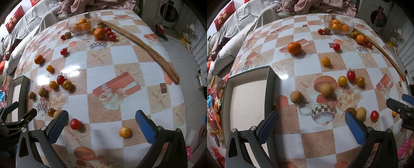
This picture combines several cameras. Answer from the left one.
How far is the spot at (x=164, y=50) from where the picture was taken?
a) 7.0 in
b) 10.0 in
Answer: a)
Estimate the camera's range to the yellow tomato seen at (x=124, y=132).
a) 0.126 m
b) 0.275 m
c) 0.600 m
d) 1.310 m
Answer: a)
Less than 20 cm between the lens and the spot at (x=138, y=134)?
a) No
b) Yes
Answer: b)
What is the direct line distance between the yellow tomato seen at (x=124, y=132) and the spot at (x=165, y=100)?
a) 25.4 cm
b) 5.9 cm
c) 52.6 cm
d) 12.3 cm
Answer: d)
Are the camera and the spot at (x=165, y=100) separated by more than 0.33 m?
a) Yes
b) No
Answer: b)
